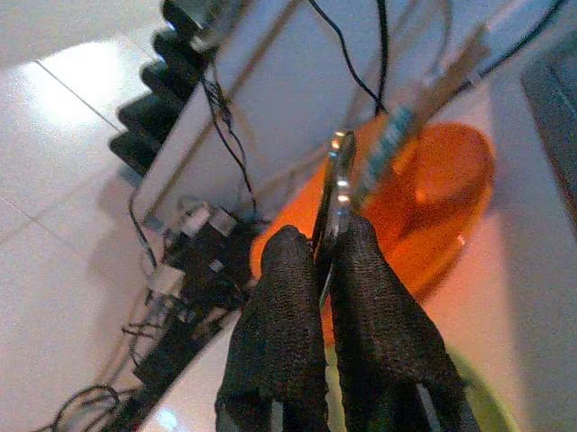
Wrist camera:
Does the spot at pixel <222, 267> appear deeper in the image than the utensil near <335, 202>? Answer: Yes.
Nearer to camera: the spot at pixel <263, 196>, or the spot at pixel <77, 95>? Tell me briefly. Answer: Looks like the spot at pixel <263, 196>.
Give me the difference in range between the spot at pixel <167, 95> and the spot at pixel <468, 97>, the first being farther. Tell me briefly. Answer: Approximately 22.7cm.
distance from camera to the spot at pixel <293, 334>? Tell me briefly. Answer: The spot at pixel <293, 334> sits about 6.2cm away.
